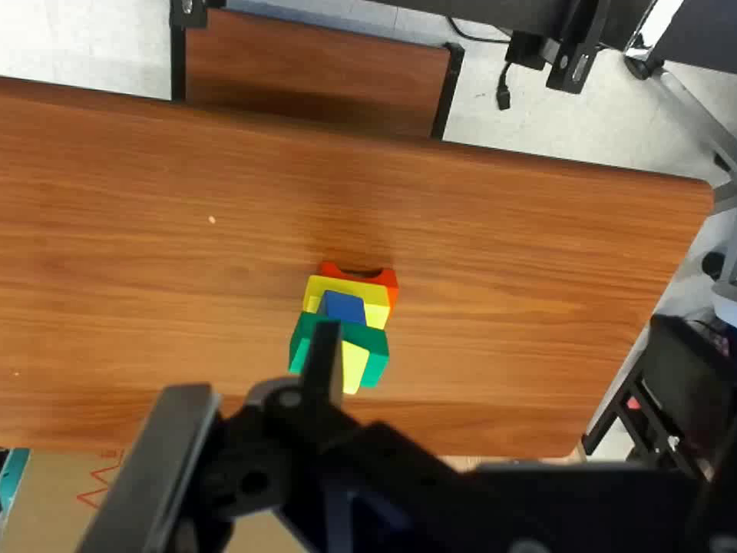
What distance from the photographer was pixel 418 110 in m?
1.002

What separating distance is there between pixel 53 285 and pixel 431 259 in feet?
0.952

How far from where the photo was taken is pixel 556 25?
39.1cm

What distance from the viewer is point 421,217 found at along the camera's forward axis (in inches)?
17.10

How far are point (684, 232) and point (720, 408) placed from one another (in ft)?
1.282

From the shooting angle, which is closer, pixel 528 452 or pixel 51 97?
pixel 51 97

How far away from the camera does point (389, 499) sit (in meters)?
0.081

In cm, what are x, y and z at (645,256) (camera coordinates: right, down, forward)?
(23.8, -1.8, 47.1)

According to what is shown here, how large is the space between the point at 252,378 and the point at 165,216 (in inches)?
6.74

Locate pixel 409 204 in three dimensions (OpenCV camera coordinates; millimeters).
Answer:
(32, -55, 427)

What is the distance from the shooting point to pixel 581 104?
1077mm

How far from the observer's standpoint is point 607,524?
0.271 ft

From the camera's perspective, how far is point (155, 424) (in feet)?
0.347

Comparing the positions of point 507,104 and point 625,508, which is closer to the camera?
point 625,508

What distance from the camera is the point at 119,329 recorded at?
0.472m

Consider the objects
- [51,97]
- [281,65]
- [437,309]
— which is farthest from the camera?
[281,65]

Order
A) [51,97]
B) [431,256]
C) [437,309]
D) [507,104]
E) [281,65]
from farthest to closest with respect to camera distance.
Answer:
[507,104] > [281,65] > [437,309] > [431,256] > [51,97]

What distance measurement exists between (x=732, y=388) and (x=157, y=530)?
118 mm

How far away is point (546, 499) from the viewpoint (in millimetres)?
88

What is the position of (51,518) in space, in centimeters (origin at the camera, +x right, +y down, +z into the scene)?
(-28.4, 21.7, 52.4)

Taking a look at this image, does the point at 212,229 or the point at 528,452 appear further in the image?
the point at 528,452

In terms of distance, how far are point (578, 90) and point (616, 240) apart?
0.461 feet

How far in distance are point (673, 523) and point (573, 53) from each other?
1.160 feet
